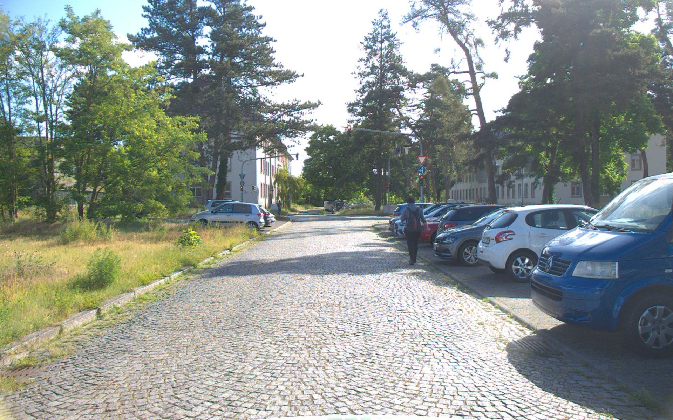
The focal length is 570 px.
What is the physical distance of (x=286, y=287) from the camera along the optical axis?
33.2ft

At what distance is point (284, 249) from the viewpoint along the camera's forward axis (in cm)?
1889

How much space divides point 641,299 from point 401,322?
278 cm

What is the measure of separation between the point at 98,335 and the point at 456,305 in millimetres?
5079

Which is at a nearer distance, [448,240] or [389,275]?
[389,275]

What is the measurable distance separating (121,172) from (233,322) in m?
20.5

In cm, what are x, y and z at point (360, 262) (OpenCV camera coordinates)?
(48, 138, 1467)

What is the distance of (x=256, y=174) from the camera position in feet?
255

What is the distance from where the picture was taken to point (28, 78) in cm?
2785

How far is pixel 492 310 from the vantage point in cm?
873

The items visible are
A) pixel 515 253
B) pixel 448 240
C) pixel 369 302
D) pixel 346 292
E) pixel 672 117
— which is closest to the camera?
pixel 369 302

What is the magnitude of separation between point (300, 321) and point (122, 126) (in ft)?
74.3

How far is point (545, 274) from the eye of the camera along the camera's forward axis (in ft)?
22.8

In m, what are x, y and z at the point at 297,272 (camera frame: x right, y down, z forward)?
(-0.99, 1.37, 12.39)

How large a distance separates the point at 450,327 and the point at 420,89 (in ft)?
209

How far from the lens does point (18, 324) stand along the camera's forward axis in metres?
6.50

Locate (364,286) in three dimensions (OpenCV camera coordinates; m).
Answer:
(0.40, 1.39, 10.27)

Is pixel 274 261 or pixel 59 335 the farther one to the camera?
pixel 274 261

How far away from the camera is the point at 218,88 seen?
45.1 metres

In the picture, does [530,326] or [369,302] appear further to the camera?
[369,302]

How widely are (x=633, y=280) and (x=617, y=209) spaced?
1.80 meters

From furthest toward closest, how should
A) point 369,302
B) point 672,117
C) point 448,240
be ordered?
point 672,117 > point 448,240 > point 369,302

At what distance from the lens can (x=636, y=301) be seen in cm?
601
